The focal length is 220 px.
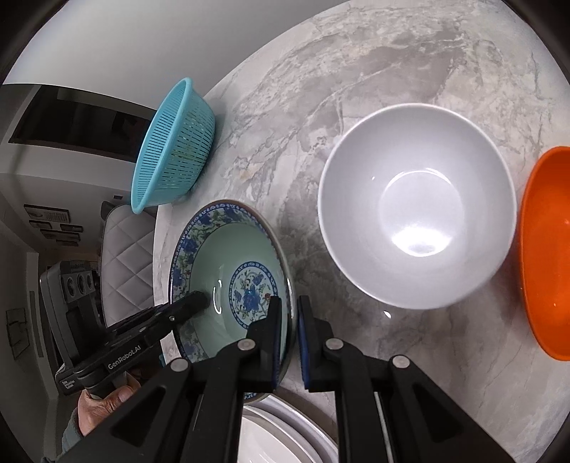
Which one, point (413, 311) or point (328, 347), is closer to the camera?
point (328, 347)

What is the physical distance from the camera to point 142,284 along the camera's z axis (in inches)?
24.45

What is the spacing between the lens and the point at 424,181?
0.418ft

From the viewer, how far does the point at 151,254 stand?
654mm

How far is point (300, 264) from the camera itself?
0.191 m

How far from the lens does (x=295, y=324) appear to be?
0.103 m

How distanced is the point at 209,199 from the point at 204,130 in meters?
0.108

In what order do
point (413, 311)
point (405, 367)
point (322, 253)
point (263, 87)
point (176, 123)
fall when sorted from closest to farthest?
point (405, 367) < point (413, 311) < point (322, 253) < point (176, 123) < point (263, 87)

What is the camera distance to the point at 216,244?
0.597 ft

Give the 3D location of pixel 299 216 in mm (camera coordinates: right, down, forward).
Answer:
(12, -28, 197)

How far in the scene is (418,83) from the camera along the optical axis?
124 millimetres

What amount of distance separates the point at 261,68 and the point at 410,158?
29.9 centimetres

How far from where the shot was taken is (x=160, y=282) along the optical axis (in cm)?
41.8

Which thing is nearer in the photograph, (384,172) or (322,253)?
(384,172)

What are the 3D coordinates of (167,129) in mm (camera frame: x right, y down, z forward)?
(-264, -258, 379)

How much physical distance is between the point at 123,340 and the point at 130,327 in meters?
0.068

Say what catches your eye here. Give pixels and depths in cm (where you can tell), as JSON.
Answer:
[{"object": "white bowl", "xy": [417, 207], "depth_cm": 13.1}, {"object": "orange bowl", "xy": [545, 249]}]

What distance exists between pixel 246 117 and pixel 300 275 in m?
0.233
